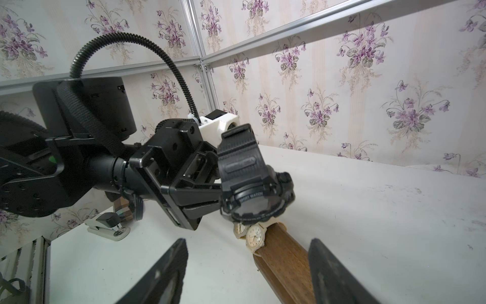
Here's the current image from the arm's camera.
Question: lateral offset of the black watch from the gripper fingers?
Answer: Right: 0.7cm

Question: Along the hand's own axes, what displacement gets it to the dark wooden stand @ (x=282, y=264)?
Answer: Right: 4.9cm / down: 13.7cm / forward: 7.7cm

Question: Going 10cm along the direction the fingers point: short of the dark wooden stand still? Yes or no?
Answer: No

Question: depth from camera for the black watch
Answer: 10.2cm

